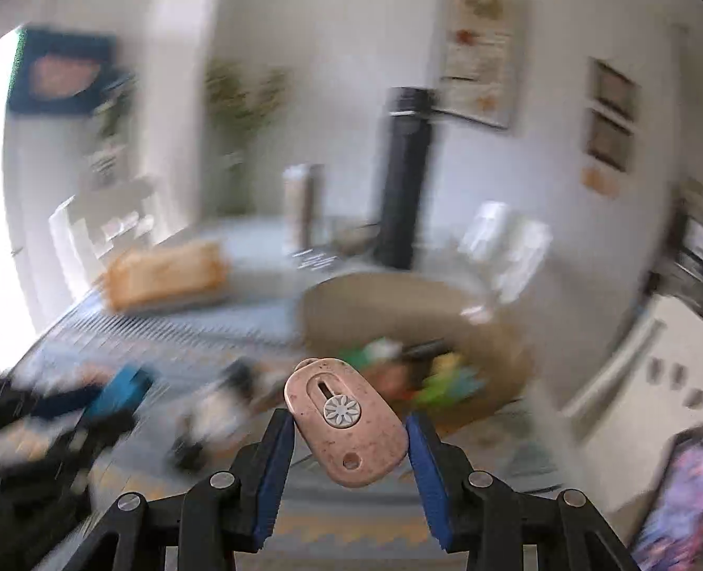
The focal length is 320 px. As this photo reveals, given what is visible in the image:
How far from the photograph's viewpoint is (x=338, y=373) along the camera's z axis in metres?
0.134

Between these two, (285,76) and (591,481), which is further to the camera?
(285,76)

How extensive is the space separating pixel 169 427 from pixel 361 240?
1.742 feet

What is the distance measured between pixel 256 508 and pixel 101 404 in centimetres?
14.0

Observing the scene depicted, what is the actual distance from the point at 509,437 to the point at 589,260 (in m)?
1.206

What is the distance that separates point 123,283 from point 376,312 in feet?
1.203

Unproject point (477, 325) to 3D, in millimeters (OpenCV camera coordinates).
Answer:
(160, 47, 386)

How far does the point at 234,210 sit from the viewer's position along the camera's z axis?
3.402 ft

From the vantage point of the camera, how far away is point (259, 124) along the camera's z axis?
36.86 inches

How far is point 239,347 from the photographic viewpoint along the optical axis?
37.7cm

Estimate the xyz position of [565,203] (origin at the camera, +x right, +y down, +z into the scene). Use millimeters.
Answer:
(812, -349, 1025)

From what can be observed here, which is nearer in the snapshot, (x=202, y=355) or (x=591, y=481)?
(x=591, y=481)

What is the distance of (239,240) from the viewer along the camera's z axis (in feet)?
2.522

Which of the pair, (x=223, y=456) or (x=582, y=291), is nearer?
(x=223, y=456)

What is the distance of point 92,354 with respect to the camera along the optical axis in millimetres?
316

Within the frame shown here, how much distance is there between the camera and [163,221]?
0.866 m

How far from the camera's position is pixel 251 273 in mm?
584

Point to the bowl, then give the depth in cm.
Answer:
[395,298], 45.4 cm
